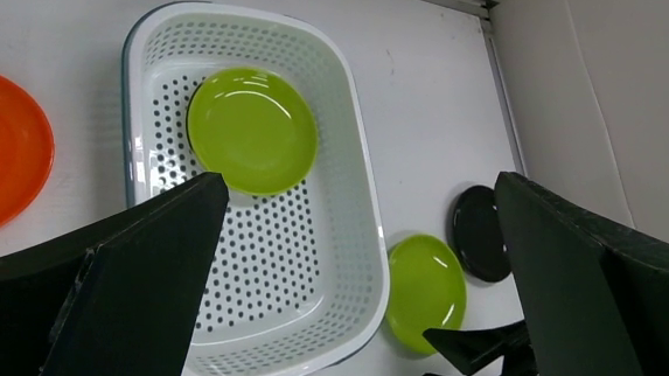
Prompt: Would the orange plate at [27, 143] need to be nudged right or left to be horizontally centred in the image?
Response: Right.

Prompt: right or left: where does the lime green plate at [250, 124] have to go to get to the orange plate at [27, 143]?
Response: Left.

